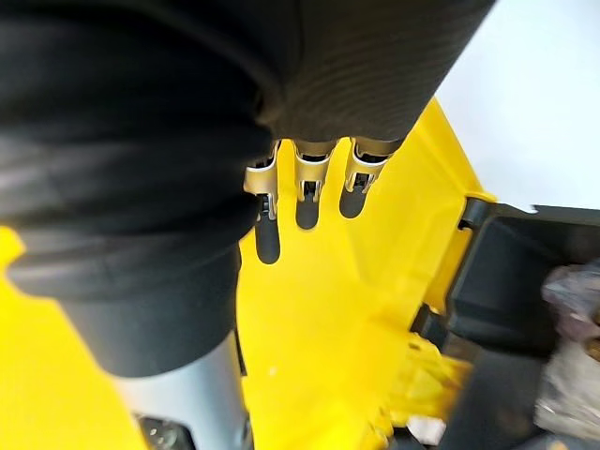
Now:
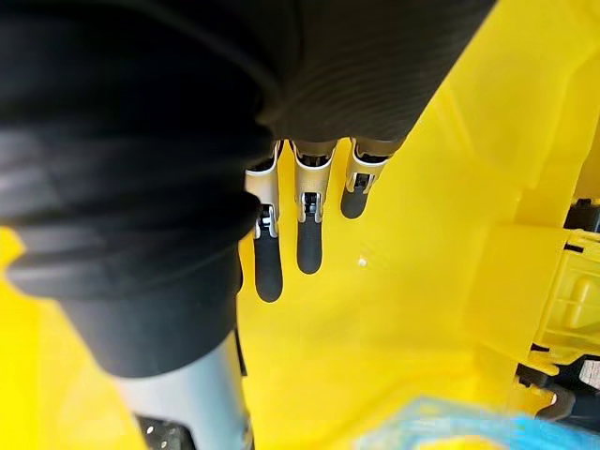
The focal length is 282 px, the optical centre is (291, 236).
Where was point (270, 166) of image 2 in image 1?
on the gripper
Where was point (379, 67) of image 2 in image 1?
on the gripper
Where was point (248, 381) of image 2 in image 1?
hidden
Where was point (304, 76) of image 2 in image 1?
on the gripper
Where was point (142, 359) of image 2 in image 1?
on the gripper
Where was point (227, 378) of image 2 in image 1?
on the gripper
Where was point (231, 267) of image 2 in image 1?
on the gripper
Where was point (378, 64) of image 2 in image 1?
on the gripper
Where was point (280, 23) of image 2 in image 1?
on the gripper
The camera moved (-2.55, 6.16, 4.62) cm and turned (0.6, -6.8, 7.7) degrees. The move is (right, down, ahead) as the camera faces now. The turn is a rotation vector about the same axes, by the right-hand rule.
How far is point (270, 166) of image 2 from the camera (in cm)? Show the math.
Match in image 1: it moves with the camera, so can't triangulate
Depth by eye ≈ 11.9 cm
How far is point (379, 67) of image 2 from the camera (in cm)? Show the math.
Match in image 1: it moves with the camera, so can't triangulate
Depth by eye ≈ 5.7 cm
